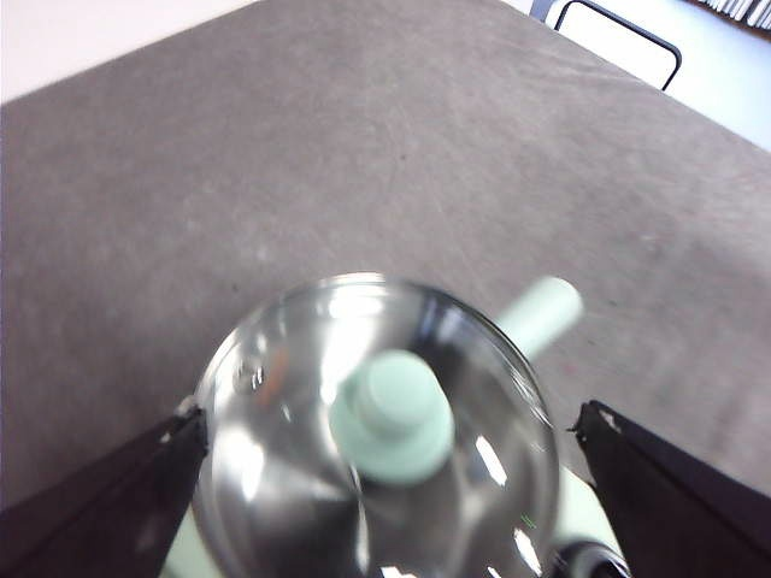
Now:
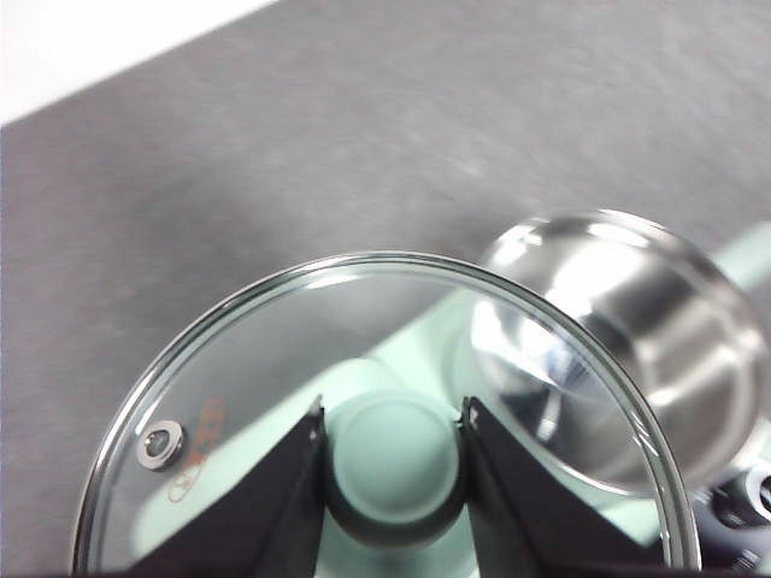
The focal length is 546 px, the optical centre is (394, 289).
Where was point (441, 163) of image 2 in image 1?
[225, 249]
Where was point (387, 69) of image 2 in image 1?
[161, 155]
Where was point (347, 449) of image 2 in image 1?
moved
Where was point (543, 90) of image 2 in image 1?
[336, 167]
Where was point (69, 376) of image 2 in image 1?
out of view
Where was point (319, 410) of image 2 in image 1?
moved
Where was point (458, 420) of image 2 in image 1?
moved
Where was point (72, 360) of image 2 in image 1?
out of view
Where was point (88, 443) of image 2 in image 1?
out of view
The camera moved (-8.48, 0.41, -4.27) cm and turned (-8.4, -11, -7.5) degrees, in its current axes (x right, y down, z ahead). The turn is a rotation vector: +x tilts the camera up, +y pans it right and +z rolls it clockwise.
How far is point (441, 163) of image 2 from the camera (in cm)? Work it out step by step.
Match in image 1: (225, 249)
Lens distortion: small
With the camera's turn undone = (225, 249) rotated by (8.4, 11, 7.5) degrees = (344, 155)
Disparity in x = 344 - 441 = -97 px
Pixels from centre = 344 - 394 = -50 px
Depth = (focal length * move right - pixels from centre * move ahead) / disparity = (546 * (-8.48) - (-50) * (-4.27)) / (-97) = (-4630.08 - 213.5) / (-97) = -4843.58 / (-97) = 49.9 cm
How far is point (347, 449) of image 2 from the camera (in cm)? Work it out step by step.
Match in image 1: it moved, so can't triangulate
Depth by eye ≈ 10.8 cm
